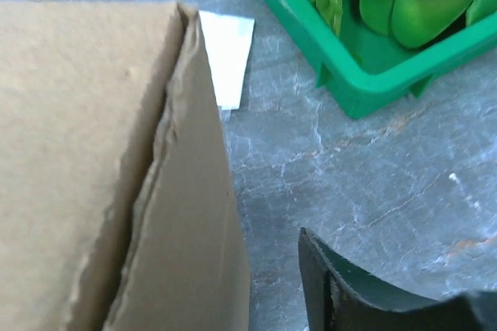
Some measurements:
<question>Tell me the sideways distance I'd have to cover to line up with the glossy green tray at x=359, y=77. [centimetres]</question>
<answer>right: 6.2</answer>
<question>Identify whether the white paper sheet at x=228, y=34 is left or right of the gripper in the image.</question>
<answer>left</answer>
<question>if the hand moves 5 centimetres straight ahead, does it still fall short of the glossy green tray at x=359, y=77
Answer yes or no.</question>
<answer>Yes</answer>
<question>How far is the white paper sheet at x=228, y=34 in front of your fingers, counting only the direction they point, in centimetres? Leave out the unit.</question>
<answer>20.2</answer>
